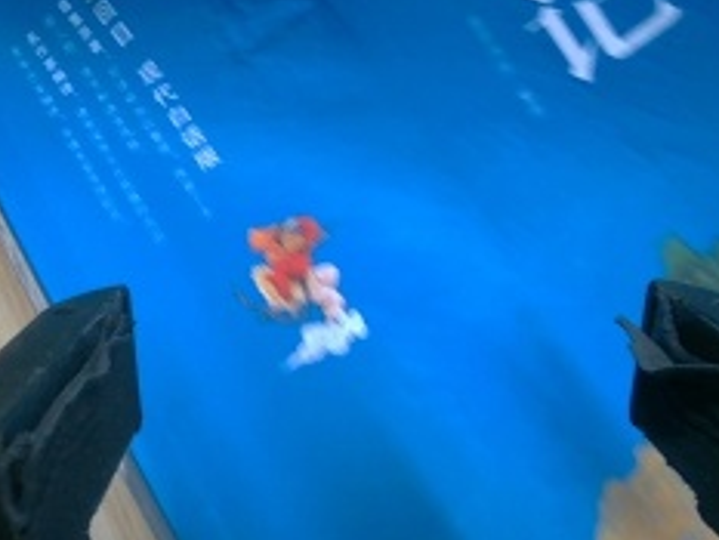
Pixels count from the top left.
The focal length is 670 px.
### What distance separates the spot at pixel (41,270) from the camera in centimetres?
~14.3 cm.

### When you look at this picture and think about how far things are from the camera, which would you say is nearer, the blue cover @ (418,257) or the spot at pixel (640,486)?
The spot at pixel (640,486).

### Next, the distance between the spot at pixel (640,486) and the blue cover @ (418,257). Use centimetres.
~6.6 cm.

### Looking at this photo, what's the depth of the spot at pixel (624,498) in centimetres?
~13.0 cm.

### Tell me the distance from the viewpoint to the spot at pixel (671,526). Use centimetres.
~12.8 cm.

### Estimate how far the spot at pixel (41,270) lies from the spot at pixel (671,526) in the physical scene. Use centimetres.
~13.7 cm.

### Estimate depth: the spot at pixel (526,489). Use centimetres.
~12.8 cm.

